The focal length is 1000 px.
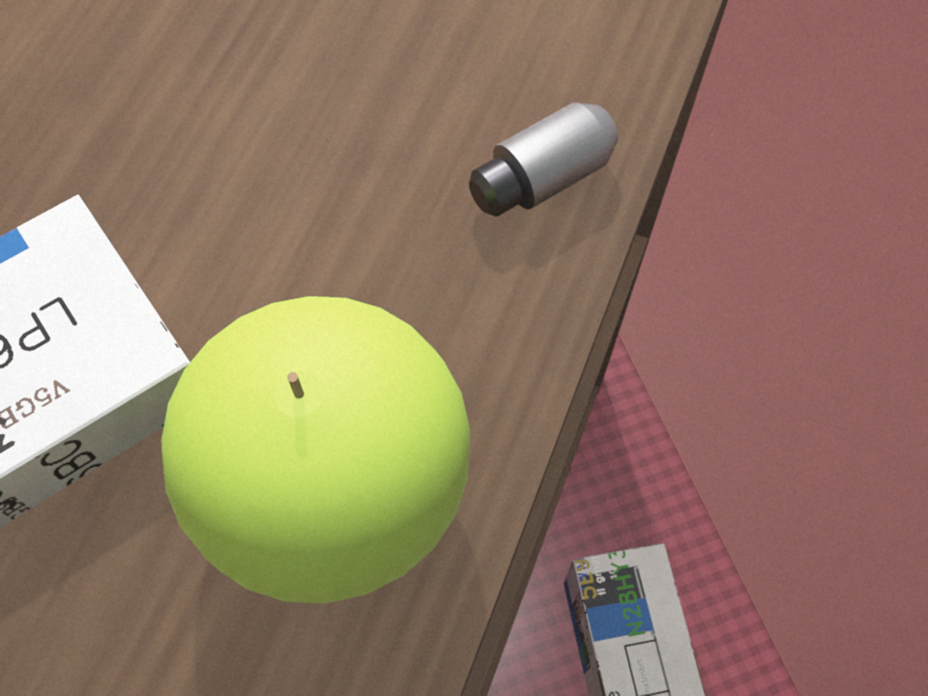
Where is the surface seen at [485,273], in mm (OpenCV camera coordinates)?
(7, -25, 333)

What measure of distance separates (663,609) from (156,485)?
18.50 inches

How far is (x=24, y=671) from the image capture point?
279 mm

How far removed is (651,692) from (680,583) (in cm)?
12.6

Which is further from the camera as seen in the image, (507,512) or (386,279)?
(386,279)

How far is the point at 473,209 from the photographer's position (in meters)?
0.344

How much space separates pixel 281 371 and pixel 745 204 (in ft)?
5.172

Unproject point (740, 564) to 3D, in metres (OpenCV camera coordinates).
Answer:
(0.400, 0.312, 1.442)

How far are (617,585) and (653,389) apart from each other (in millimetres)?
890

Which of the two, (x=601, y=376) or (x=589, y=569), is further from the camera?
(x=601, y=376)

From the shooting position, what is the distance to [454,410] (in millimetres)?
254

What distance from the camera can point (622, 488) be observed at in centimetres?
80.5

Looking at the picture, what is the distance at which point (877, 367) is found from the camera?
157.4 centimetres

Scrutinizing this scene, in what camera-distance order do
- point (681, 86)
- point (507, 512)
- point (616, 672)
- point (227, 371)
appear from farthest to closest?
point (616, 672) > point (681, 86) > point (507, 512) > point (227, 371)

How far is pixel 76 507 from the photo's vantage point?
0.299 metres

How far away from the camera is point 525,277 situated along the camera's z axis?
33.3 cm

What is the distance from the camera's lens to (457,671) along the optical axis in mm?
279
